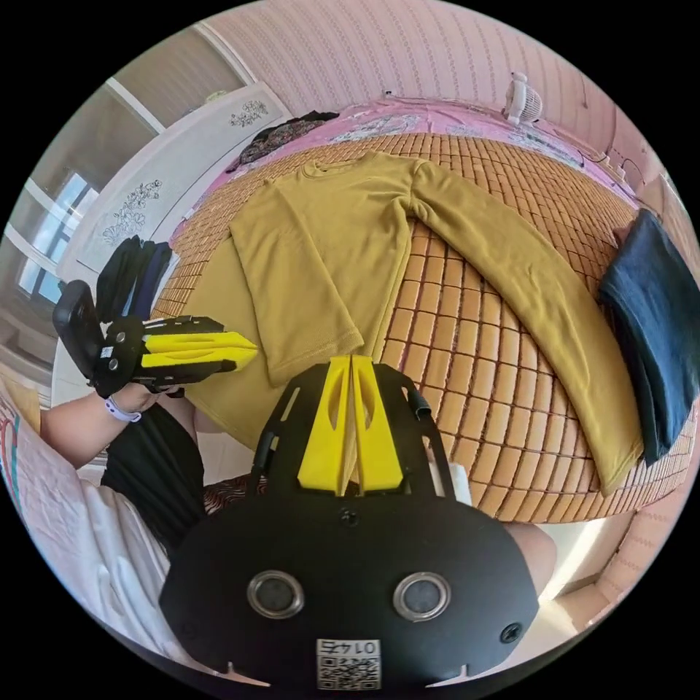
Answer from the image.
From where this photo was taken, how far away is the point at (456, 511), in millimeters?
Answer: About 42 mm from the camera.
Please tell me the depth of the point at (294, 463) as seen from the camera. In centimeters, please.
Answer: 6.2 cm, roughly.
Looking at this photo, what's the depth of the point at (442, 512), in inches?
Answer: Approximately 1.7 in.
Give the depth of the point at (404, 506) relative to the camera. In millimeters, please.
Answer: That's 46 mm.
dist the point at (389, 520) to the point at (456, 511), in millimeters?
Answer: Roughly 19 mm in a straight line.
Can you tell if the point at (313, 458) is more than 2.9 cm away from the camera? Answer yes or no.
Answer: yes
